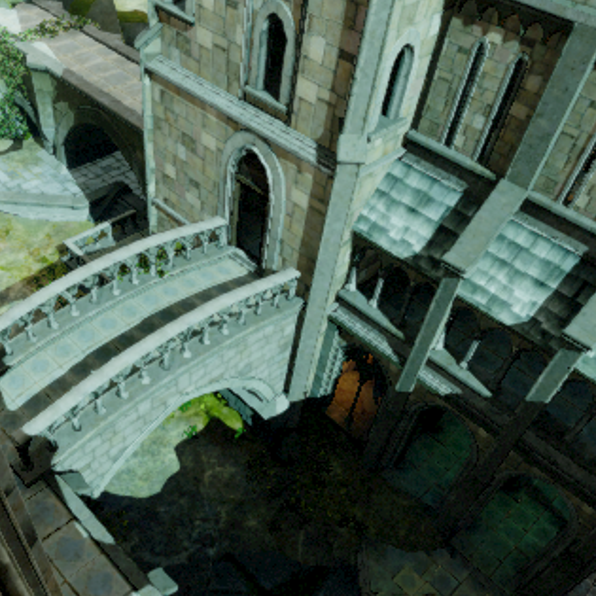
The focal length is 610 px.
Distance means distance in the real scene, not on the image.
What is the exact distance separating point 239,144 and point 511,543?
15493mm

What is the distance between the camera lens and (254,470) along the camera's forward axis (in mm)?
20756

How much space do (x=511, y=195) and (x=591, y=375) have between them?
178 inches

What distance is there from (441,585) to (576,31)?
15.3 m

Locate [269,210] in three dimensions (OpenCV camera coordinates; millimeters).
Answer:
(-903, -2325, 17526)

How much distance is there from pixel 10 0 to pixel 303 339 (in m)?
26.0

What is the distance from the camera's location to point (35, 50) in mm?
28425

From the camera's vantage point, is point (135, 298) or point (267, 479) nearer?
point (135, 298)

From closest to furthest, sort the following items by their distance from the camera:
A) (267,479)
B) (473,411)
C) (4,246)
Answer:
1. (473,411)
2. (267,479)
3. (4,246)

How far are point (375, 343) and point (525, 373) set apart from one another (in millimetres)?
4495

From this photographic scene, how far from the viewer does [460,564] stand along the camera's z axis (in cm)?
1958

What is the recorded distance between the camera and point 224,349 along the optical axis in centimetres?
1618

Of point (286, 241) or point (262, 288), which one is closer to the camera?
point (262, 288)

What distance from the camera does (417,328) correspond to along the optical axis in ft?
60.0

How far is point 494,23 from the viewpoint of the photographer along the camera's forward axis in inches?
571

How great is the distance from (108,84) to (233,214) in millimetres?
12495

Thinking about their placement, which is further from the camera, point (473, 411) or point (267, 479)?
point (267, 479)

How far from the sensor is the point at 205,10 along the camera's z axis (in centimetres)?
1651

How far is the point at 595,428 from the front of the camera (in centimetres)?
1767

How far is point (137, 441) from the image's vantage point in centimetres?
1544

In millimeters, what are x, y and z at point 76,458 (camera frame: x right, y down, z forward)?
(-5397, 3902, 13770)

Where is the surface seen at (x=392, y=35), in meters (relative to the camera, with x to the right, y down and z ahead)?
(1.86, -5.41, 14.10)

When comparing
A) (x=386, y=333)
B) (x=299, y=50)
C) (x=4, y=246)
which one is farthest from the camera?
(x=4, y=246)
